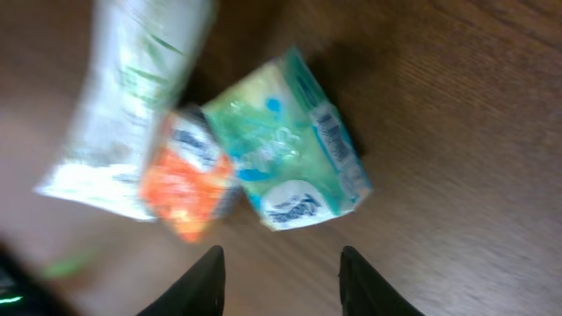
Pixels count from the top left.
I need to know: is the spot at (181, 208) nearer the camera than the spot at (241, 57) is?
no
which is nearer, the spot at (295, 199) or the spot at (198, 75)
spot at (295, 199)
Find the depth of the spot at (526, 195). (in cm)
11.7
Length of the straight line joining the spot at (435, 36) and the spot at (181, 208)? (in cm)
16.3
Taking the spot at (435, 36) as the closer one, how much farther is the spot at (92, 254)? (in cm)
19.8
Any idea how far the spot at (198, 75) is from the spot at (295, 199)? (in cm)
10.0
